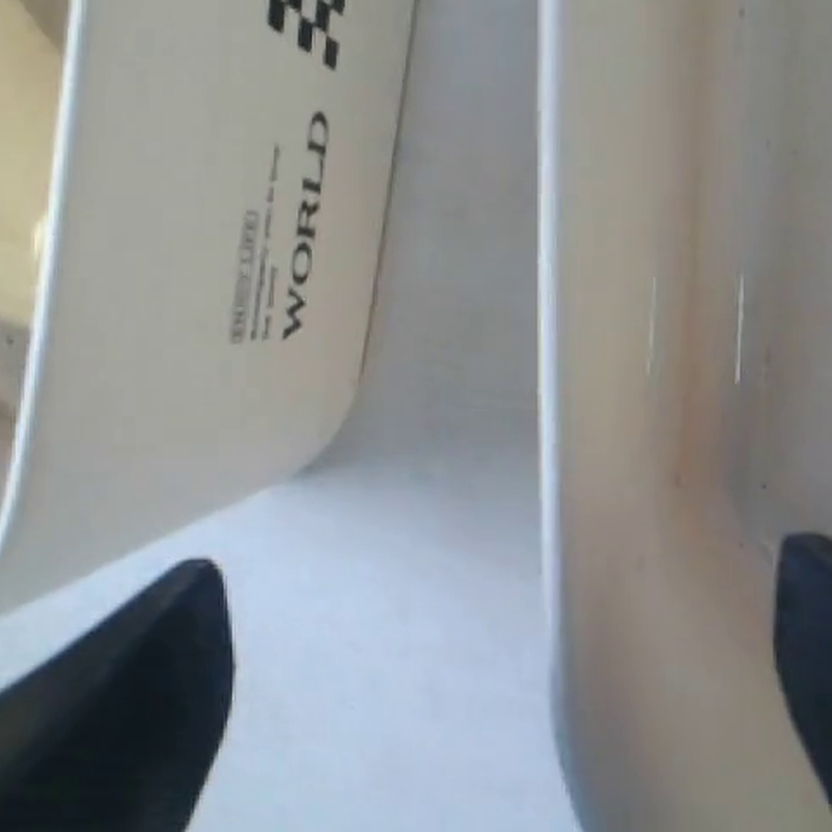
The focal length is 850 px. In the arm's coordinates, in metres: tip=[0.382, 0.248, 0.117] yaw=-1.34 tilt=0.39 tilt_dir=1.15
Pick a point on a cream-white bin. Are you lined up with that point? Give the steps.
Cream-white bin: at (779, 177)
Spot straight below the gripper: (639, 440)
Error right in the picture ≈ 0.036 m
Error up in the picture ≈ 0.077 m
Picture right, in the arm's axes = (cos(yaw), sin(yaw)) = (cos(-1.34), sin(-1.34)) = (0.229, -0.973)
Picture up, in the arm's axes = (-sin(yaw), cos(yaw)) = (0.973, 0.229)
Move = error right · picture right + error up · picture up = 0.036 · (0.229, -0.973) + 0.077 · (0.973, 0.229) = (0.083, -0.017) m
New position = tip + move = (0.382, 0.248) + (0.083, -0.017) = (0.465, 0.231) m
Length of the move = √(0.083² + (-0.017)²) = 0.085 m
Lined up (within 0.02 m)? 0.085 ≥ 0.02, so no
